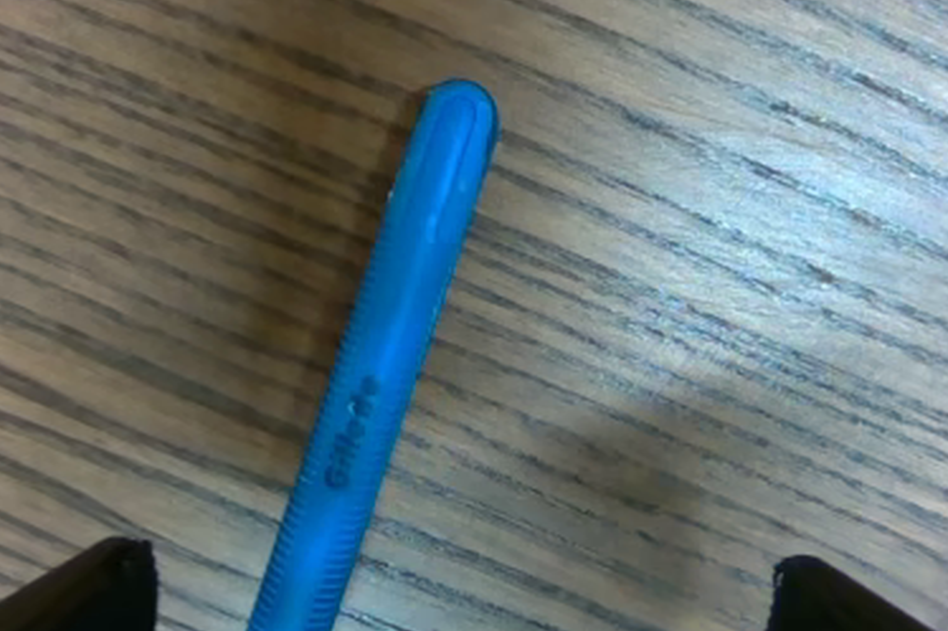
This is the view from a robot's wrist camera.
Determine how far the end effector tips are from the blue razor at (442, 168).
5.0 cm
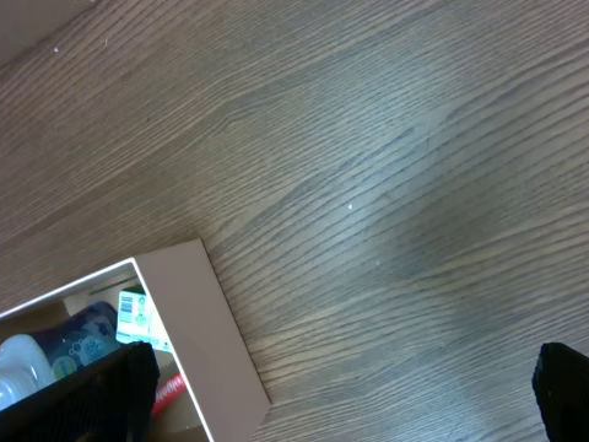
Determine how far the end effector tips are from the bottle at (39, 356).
35.4 cm
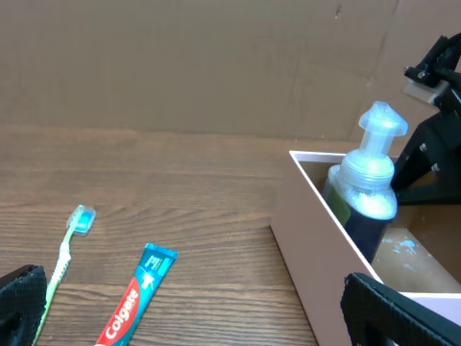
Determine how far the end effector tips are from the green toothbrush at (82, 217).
29.3 cm
